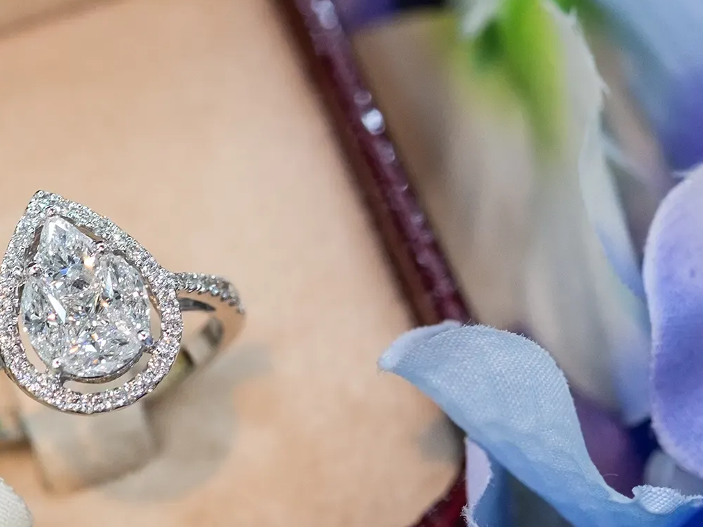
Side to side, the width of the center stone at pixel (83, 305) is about 0.8cm.
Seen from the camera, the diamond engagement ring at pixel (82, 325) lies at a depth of 13.1cm.
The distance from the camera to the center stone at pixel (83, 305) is 13.1cm.
